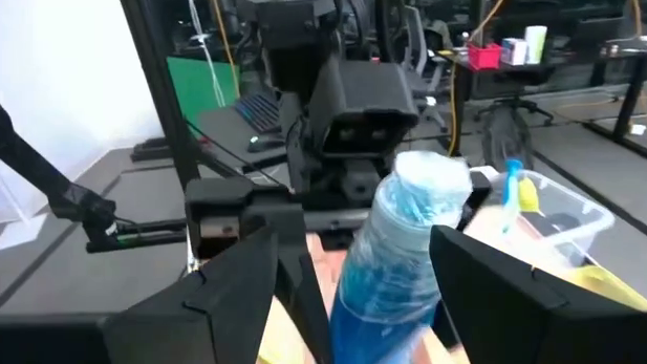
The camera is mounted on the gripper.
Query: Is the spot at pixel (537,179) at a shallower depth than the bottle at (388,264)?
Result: nope
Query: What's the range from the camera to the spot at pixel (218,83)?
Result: 3.14m
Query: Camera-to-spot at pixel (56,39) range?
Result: 2.69m
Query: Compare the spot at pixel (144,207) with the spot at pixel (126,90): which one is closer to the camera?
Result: the spot at pixel (144,207)
